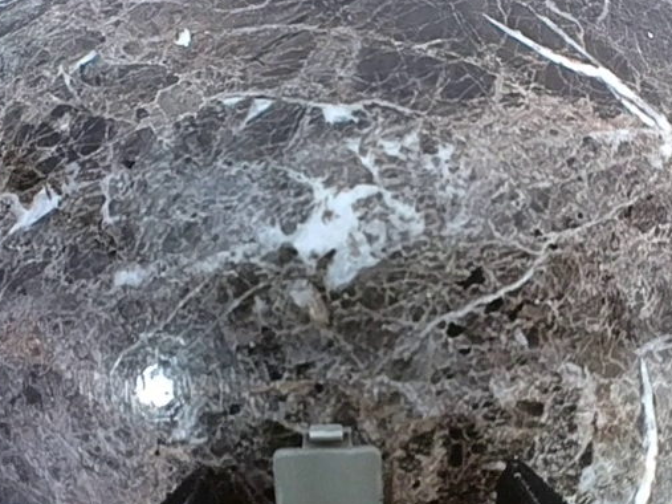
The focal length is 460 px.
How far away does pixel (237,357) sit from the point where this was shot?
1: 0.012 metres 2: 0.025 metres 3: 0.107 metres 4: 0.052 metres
3
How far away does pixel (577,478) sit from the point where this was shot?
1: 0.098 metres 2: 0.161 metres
1
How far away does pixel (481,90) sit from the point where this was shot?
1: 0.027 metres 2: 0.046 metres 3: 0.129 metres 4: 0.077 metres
3
